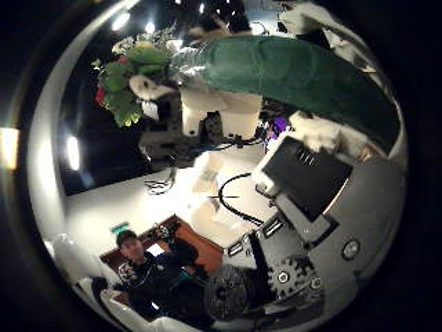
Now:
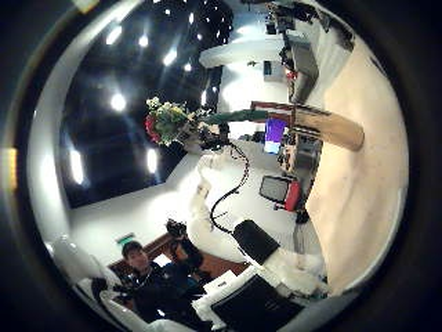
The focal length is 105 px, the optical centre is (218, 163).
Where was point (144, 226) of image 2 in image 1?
[139, 214]
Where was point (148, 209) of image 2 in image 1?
[145, 197]
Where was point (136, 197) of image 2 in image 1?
[133, 184]
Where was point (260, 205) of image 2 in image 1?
[256, 200]
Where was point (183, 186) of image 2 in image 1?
[180, 175]
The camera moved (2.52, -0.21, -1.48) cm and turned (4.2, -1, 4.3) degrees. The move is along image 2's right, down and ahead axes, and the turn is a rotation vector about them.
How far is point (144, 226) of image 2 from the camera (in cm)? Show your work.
Match in image 1: (139, 214)
Lens distortion: too large to triangulate
Depth: about 150.5 cm
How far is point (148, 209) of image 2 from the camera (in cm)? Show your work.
Match in image 1: (145, 197)
Lens distortion: too large to triangulate
Depth: about 192.1 cm
